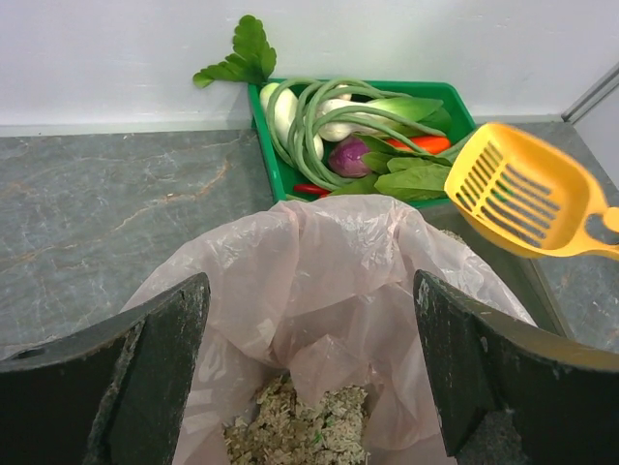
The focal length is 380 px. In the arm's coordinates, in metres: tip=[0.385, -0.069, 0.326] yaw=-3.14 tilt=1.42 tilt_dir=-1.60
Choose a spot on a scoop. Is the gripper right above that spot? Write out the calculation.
Scoop: at (523, 193)
Going straight down, the gripper lands at: (253, 392)
Offset right in the image ≈ 0.202 m
Offset up in the image ≈ 0.135 m
Image right, in the arm's axes = (cos(yaw), sin(yaw)) = (cos(-3.14), sin(-3.14)) = (-1.000, -0.002)
Image up, in the arm's axes = (-sin(yaw), cos(yaw)) = (0.002, -1.000)
Move = offset right × image right + offset up × image up = 0.202 × (-1.000, -0.002) + 0.135 × (0.002, -1.000) = (-0.202, -0.135) m
Goal = tip + move = (0.385, -0.069) + (-0.202, -0.135) = (0.183, -0.204) m
Length of the move = √((-0.202)² + (-0.135)²) = 0.243 m
Lined up (within 0.02 m)? 0.243 ≥ 0.02, so no
